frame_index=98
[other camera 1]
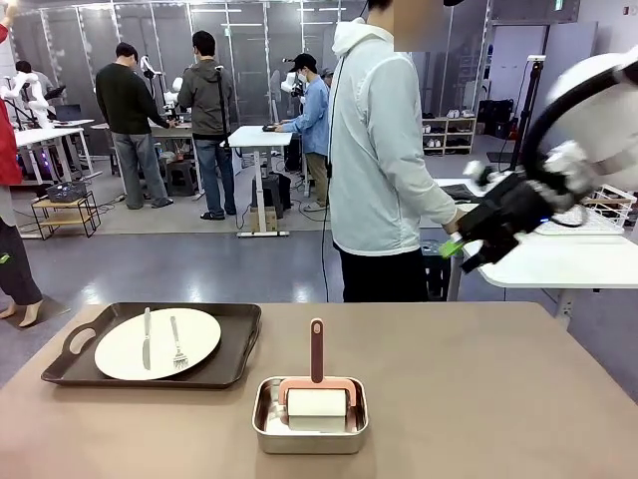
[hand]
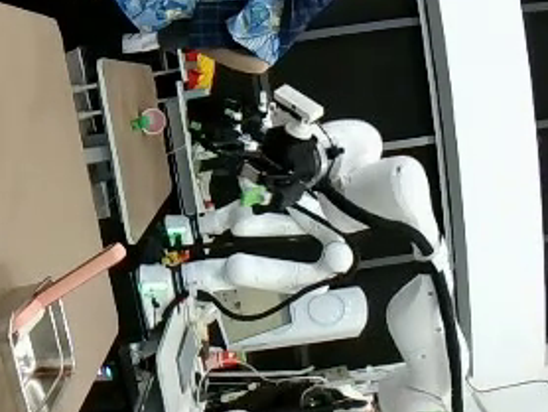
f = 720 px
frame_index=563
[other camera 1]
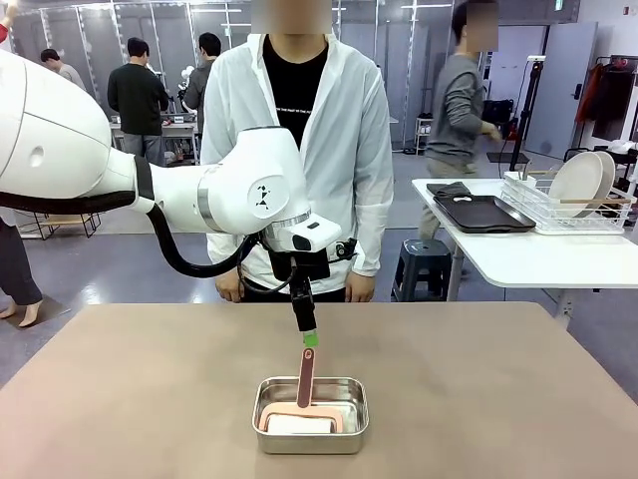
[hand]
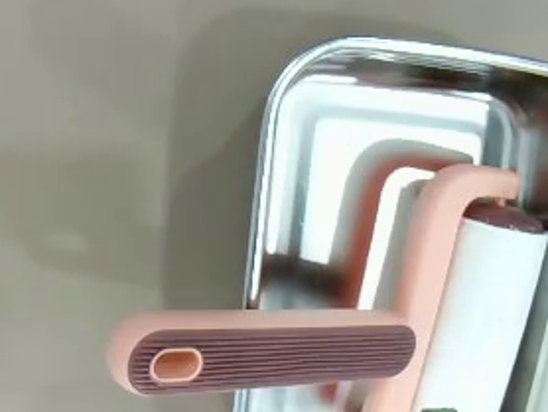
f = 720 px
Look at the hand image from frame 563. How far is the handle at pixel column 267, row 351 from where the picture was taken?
0.7 ft

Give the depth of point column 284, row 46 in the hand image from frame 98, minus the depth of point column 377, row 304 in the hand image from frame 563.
5.8 ft

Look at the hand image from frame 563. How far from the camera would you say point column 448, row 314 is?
0.8 ft

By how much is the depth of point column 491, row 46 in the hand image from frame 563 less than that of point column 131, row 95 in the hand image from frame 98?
7.3 ft

